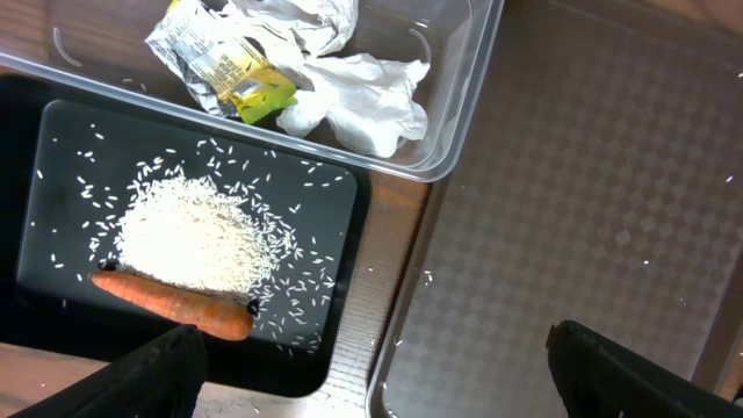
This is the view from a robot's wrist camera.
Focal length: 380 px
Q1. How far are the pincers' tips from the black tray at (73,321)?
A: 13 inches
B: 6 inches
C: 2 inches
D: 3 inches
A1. A

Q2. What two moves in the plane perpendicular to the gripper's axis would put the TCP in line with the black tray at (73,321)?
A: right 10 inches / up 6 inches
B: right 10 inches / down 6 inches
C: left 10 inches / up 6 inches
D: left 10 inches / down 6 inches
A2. D

